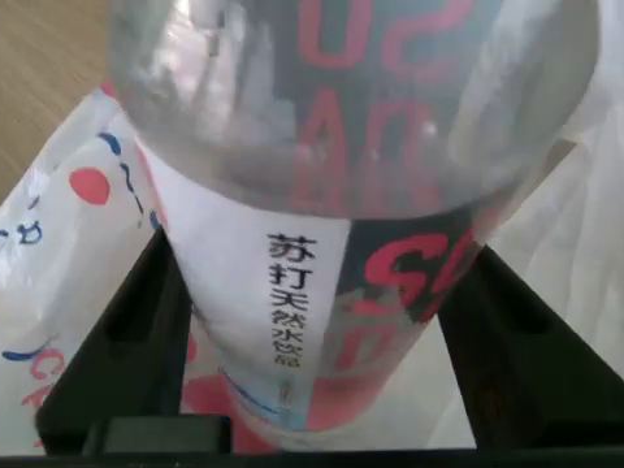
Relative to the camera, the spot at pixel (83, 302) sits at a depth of 102 mm.
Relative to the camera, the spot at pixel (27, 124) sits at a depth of 292 mm.
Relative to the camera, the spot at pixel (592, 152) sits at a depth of 191 mm.
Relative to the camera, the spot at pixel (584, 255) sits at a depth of 172 mm.
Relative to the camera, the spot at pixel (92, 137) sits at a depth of 109 mm.
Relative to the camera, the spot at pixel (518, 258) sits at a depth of 191 mm.
